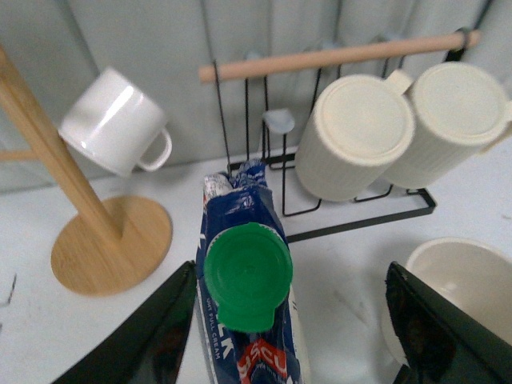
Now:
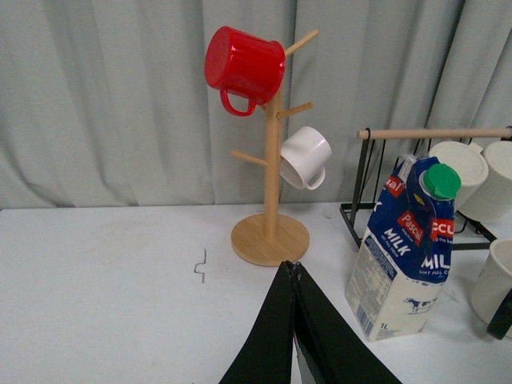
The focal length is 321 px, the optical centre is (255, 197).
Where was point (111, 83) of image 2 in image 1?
out of view
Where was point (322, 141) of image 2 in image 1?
[129, 96]
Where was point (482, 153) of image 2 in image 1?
[407, 92]
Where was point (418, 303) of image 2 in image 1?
out of view
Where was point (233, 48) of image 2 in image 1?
out of view
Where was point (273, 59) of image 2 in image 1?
out of view
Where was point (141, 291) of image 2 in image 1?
out of view
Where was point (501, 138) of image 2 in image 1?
[447, 54]
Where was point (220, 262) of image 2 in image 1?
[33, 297]
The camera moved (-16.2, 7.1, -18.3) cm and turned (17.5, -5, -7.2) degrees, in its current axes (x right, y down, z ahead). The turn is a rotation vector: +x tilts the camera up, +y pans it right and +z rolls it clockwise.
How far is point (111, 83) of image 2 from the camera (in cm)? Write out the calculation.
In image 1: out of view, so can't triangulate
Depth ~ 44.6 cm
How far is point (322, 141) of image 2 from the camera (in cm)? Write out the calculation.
In image 1: (129, 96)
Lens distortion: small
With the camera's turn undone = (129, 96) rotated by (-17.5, 5, 7.2) degrees = (173, 186)
Disparity in x = 173 - 322 = -149 px
Pixels from centre = 173 - 255 = -82 px
Depth = (focal length * move right - pixels from centre * move ahead) / disparity = (321 * (-16.2) - (-82) * (-18.3)) / (-149) = (-5200.2 - 1500.6) / (-149) = -6700.8 / (-149) = 45.0 cm
